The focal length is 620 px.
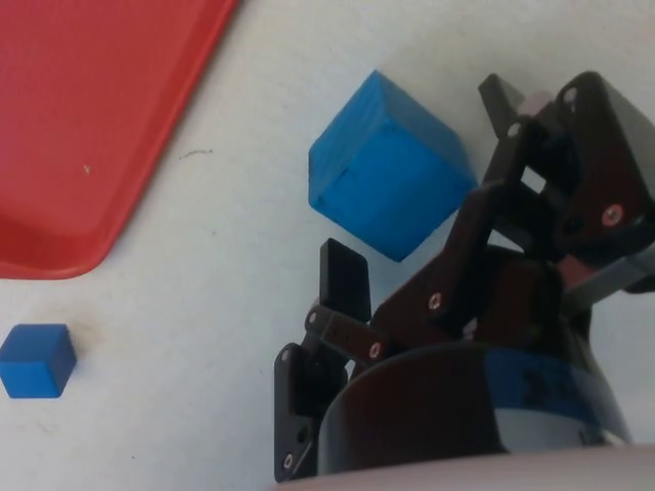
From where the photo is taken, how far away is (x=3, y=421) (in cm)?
39.2

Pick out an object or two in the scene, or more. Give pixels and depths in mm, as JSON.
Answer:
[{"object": "block", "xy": [388, 181], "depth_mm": 239}]

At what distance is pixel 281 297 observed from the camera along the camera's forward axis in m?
0.337

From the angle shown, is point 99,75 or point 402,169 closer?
point 402,169

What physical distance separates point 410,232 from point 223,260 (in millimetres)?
111

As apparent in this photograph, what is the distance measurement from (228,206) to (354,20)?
104 millimetres

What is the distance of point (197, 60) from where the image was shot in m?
0.248

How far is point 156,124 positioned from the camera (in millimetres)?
266

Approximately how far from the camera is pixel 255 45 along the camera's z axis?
0.255 meters

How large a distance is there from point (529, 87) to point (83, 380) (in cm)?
29.2

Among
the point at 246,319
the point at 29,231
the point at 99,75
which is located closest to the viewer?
the point at 99,75

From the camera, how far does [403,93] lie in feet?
0.864

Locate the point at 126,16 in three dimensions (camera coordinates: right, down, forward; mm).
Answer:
(-79, -93, 244)

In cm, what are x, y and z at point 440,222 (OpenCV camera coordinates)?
(4.5, -1.4, 25.2)

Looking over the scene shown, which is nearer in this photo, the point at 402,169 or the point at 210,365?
the point at 402,169

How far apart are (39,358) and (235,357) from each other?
103mm

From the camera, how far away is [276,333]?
0.353 metres

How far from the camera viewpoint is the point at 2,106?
266mm
